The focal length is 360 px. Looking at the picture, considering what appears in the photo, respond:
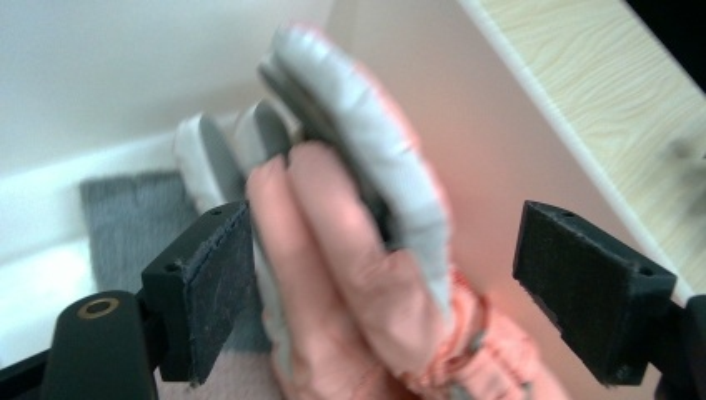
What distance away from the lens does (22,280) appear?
0.575 feet

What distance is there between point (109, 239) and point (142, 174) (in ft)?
0.133

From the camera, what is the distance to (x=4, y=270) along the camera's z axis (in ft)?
0.572

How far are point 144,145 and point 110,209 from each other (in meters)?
0.043

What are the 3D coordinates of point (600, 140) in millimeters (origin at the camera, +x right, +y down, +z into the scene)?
(259, -62, 377)

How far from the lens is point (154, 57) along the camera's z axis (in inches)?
7.16

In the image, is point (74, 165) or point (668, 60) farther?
point (668, 60)

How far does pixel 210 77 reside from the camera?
0.210 metres

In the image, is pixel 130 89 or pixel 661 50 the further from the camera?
pixel 661 50

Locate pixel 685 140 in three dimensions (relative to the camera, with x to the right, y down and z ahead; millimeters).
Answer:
(401, -72, 433)

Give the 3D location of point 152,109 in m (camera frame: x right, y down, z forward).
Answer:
(-0.116, -0.053, 0.208)

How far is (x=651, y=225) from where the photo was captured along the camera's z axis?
352 millimetres

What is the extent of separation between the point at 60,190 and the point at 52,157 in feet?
0.061

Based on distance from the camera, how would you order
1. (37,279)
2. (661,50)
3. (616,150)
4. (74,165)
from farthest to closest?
(661,50), (616,150), (74,165), (37,279)

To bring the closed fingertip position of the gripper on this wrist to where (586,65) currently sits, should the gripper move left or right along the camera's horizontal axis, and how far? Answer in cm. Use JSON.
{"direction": "right", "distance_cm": 26.7}

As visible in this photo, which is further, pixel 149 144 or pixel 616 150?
pixel 616 150

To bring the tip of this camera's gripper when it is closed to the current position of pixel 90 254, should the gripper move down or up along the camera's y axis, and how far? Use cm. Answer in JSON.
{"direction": "down", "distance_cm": 2.1}

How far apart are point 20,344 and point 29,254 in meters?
0.043

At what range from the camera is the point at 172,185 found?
211 mm

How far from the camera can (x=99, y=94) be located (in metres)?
0.183

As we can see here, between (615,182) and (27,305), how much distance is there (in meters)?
0.464

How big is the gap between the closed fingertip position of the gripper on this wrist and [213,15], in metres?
0.142

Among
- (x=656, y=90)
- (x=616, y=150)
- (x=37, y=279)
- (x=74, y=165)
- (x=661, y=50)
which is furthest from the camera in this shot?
(x=661, y=50)

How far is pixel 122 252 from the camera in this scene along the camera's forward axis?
19.1 centimetres

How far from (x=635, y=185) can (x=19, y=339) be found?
0.494 m

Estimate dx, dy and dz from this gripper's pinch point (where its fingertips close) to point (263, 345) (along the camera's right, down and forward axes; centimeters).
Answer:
(-5.7, 7.0, 7.9)

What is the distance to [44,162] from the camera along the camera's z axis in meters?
0.193
